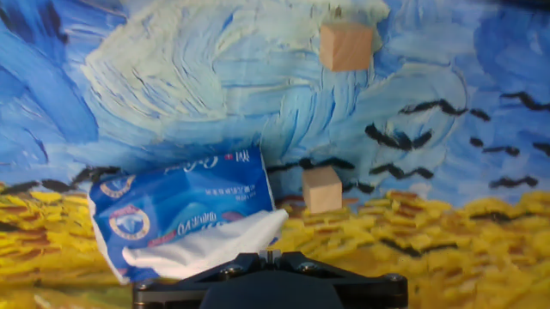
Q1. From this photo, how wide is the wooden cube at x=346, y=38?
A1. 38 millimeters.

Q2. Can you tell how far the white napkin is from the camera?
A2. 298 millimeters.

